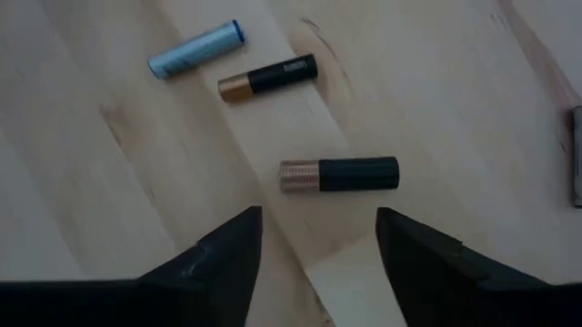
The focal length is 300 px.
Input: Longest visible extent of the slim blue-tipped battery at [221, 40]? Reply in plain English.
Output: From one end to the other, the slim blue-tipped battery at [221, 40] is roughly 43 millimetres.
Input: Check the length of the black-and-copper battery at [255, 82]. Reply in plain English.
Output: The estimate for the length of the black-and-copper battery at [255, 82] is 44 millimetres.
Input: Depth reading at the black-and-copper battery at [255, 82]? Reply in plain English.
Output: The black-and-copper battery at [255, 82] lies at roughly 127 millimetres from the camera.
